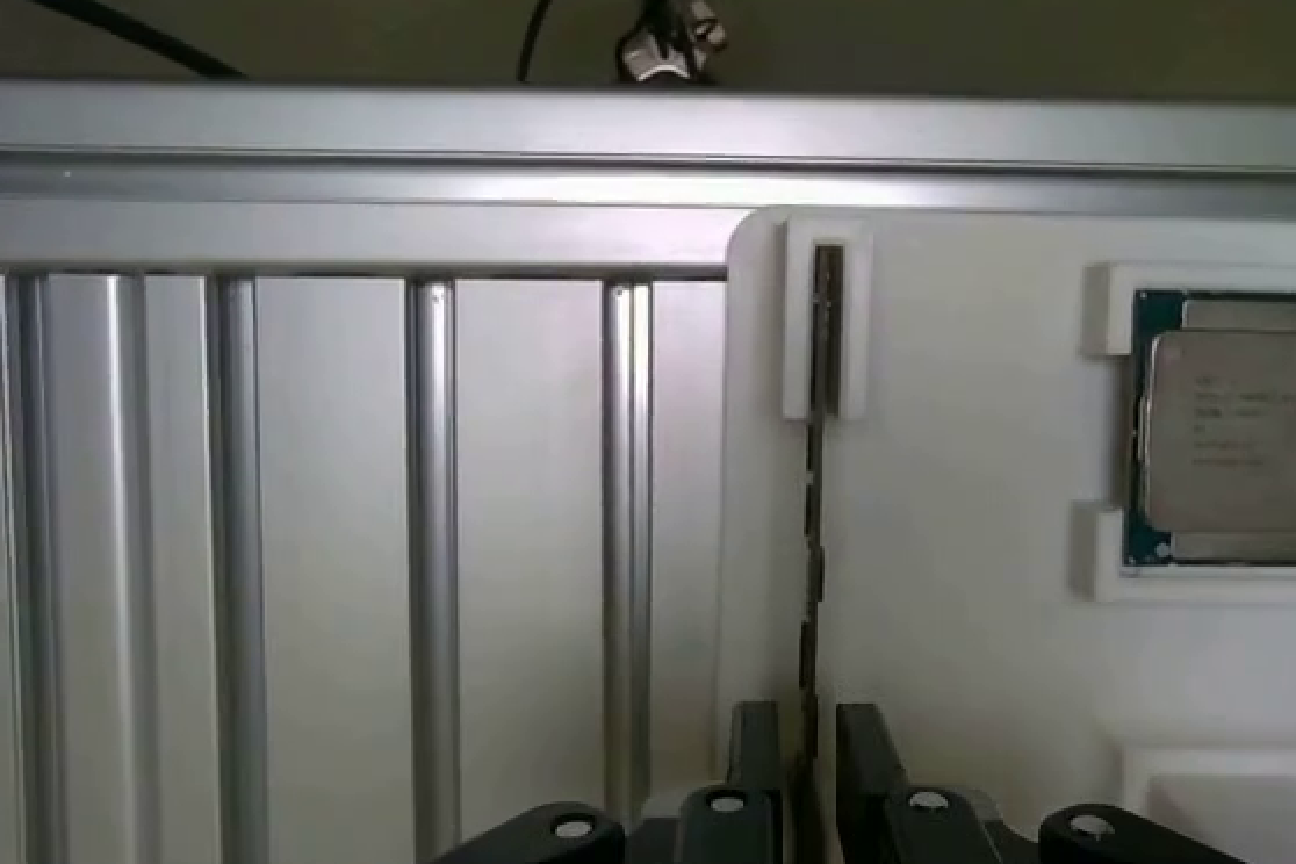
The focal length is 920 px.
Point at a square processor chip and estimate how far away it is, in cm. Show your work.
Location: (1250, 379)
Opposite edges: (1244, 564), (1251, 294)
Size in the image = √((1251 − 1244)² + (564 − 294)²) = 270 px
Physical size ≈ 5.1 cm
Distance = focal length × physical size / size in the image = 920 × 5.1 / 270 = 17.4 cm
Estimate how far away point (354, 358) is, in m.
0.182
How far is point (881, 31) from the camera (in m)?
1.029
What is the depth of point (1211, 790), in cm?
17.3
